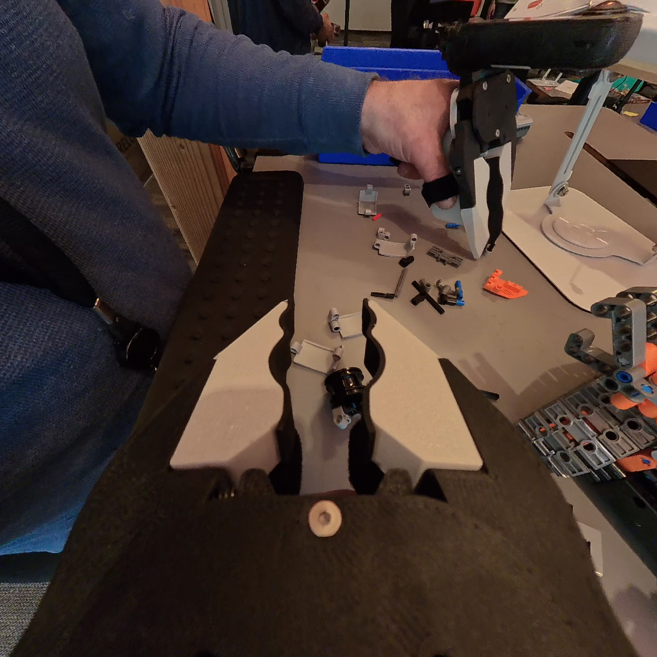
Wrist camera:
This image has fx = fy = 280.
* **larger camera distance the spot at 582,46 or the spot at 30,174:** spot at 582,46
* **z offset the spot at 358,66 from the spot at 123,388 (centimeters):** 28.5
* **the spot at 582,46 ↔ the black wheel hub at 345,386 distance (centimeters):** 27.0
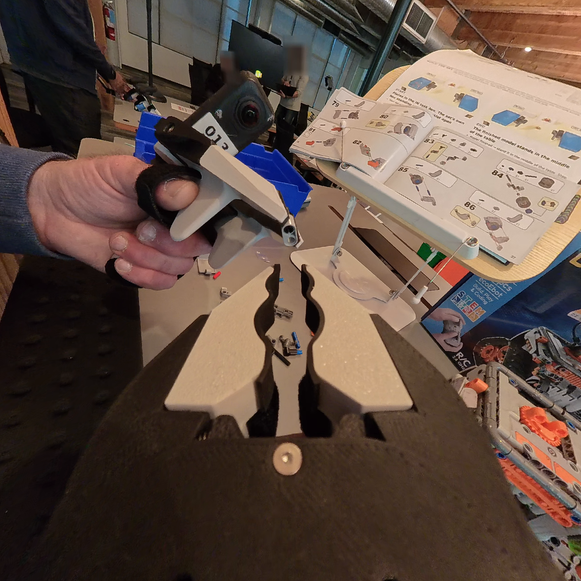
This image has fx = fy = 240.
* **larger camera distance the spot at 212,106 or the open picture book at 440,166:** open picture book at 440,166
* **z offset the spot at 524,51 from the spot at 525,245 (centimeters):** 402.9
* **the open picture book at 440,166 ↔ the spot at 525,245 distance (centimeters):** 13.8
